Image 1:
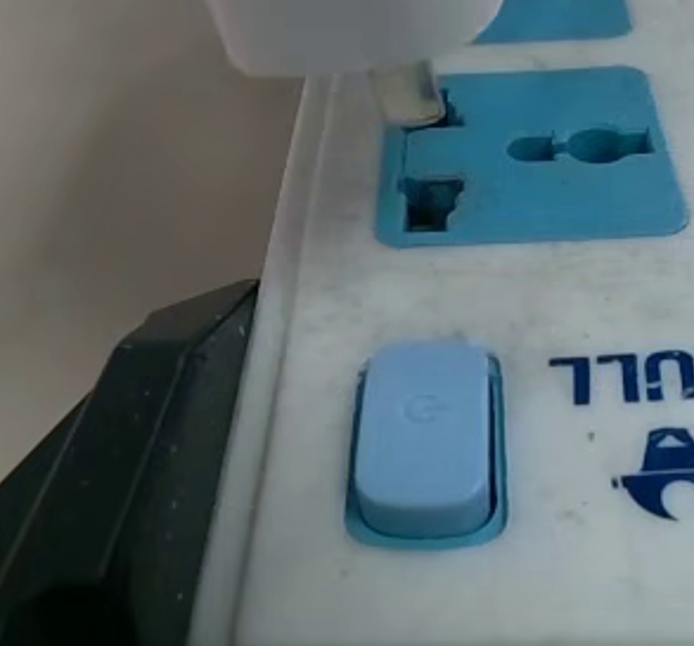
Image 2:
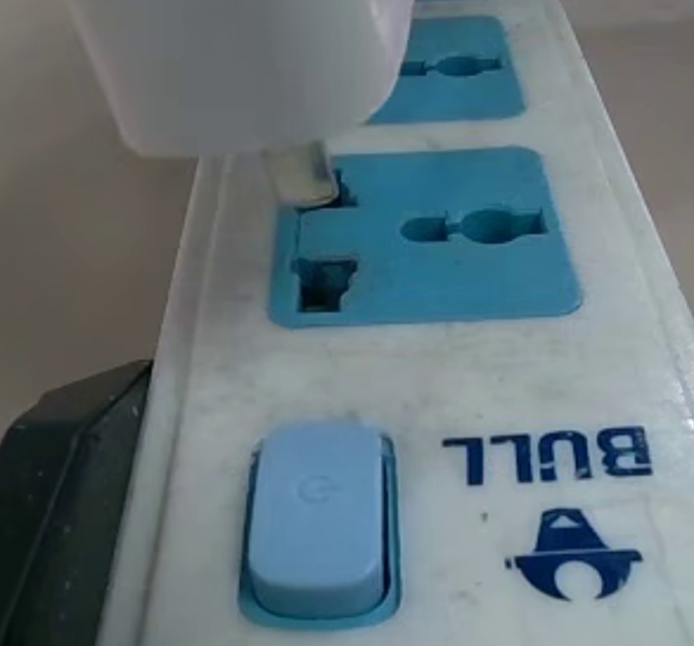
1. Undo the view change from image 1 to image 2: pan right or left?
left
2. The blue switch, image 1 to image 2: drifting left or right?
left
